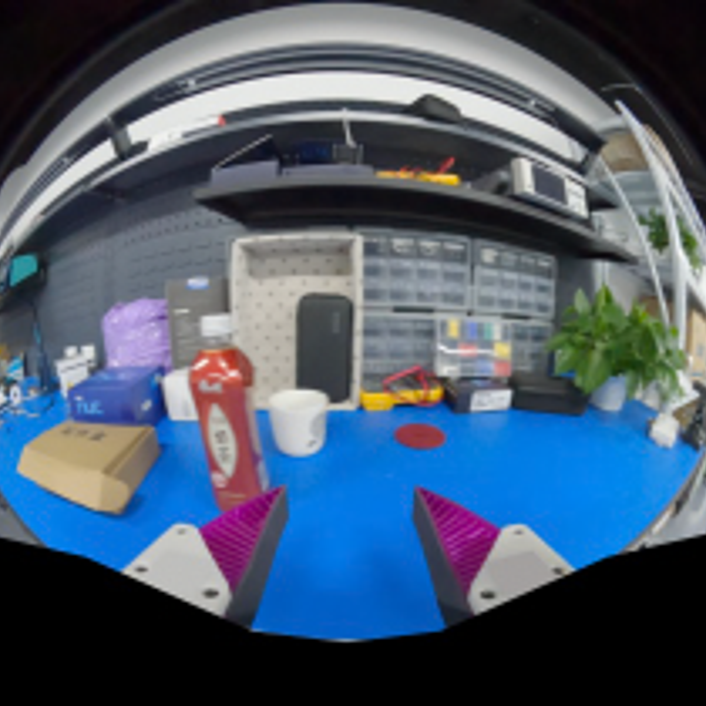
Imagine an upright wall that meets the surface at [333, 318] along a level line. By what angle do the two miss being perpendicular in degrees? 89 degrees
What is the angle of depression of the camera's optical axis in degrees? 12 degrees
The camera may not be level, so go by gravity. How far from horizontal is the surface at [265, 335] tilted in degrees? 89 degrees
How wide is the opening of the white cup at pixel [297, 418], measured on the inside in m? 0.08 m
